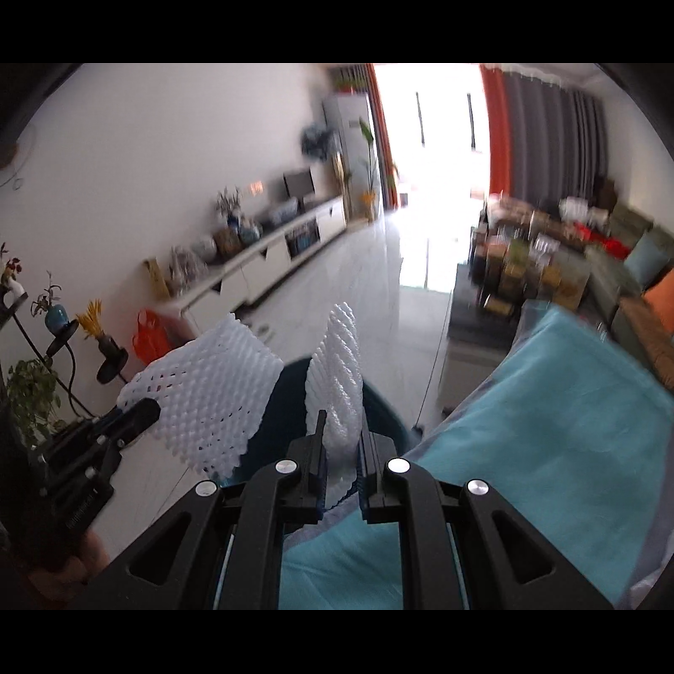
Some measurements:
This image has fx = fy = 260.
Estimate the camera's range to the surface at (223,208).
The surface at (223,208) lies at roughly 156 cm from the camera.
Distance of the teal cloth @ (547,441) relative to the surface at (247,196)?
Straight-line distance, the surface at (247,196) to the teal cloth @ (547,441): 235 cm.
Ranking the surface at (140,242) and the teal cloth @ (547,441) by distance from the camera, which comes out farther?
Checking the surface at (140,242) against the teal cloth @ (547,441), the farther from the camera turns out to be the surface at (140,242).
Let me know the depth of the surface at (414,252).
The range from the camera to the surface at (414,252) is 210 cm.
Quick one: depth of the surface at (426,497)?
Measured from the camera, the surface at (426,497) is 6 cm away.
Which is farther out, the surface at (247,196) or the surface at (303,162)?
Given the surface at (247,196) and the surface at (303,162), the farther one from the lens is the surface at (303,162).
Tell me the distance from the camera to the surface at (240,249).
The surface at (240,249) lies at roughly 158 cm from the camera.
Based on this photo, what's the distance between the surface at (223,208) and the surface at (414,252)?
In the real scene, the surface at (223,208) and the surface at (414,252) are separated by 163 cm, point to point.
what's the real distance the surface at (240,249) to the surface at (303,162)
The distance of the surface at (240,249) from the surface at (303,162) is about 154 cm.
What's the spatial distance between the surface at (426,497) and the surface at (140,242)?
The 3D distance between the surface at (426,497) and the surface at (140,242) comes to 179 cm.
